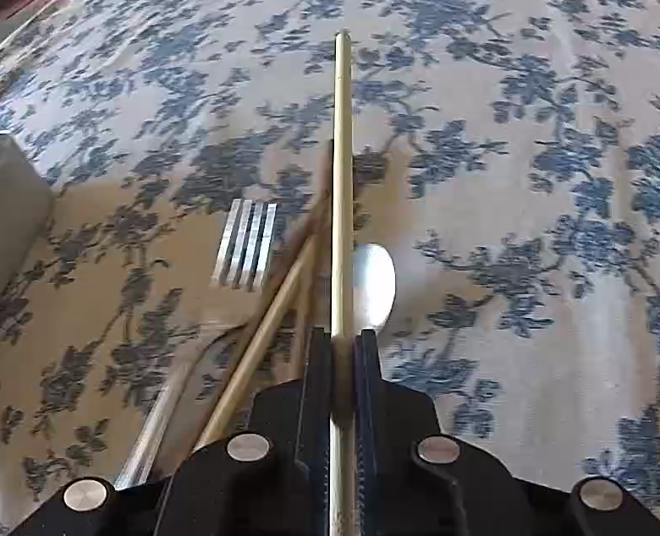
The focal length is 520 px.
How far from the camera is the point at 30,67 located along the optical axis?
1.660 feet

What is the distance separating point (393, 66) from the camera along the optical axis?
301mm

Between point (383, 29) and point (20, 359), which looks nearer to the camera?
point (20, 359)

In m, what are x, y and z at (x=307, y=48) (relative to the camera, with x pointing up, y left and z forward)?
(0.151, 0.016, 0.337)

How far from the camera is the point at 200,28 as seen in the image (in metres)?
0.417

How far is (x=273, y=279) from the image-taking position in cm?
22.1

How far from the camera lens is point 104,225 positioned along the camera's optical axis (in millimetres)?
276

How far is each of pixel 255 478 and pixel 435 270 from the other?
14.1 centimetres

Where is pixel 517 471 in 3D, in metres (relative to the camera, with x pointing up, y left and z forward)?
(-0.065, -0.058, 0.148)

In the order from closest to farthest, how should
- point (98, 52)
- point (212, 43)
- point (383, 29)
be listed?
point (383, 29) → point (212, 43) → point (98, 52)

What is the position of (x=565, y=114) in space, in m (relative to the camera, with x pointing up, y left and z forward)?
(0.077, -0.121, 0.239)

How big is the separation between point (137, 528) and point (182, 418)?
0.123 metres

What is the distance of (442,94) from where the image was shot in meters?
0.273

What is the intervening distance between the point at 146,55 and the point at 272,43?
133 millimetres

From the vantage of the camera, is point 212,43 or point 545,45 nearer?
point 545,45

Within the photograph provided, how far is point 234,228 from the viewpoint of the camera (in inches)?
9.67

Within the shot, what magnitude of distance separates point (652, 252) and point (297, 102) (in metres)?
0.214

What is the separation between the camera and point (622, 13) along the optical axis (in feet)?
0.940

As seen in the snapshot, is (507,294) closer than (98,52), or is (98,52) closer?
(507,294)

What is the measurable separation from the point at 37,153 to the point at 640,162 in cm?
40.4

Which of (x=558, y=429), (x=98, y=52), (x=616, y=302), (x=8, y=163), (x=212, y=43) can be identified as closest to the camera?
(x=558, y=429)

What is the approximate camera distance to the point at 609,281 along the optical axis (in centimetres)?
17.8

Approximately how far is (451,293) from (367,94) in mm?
146
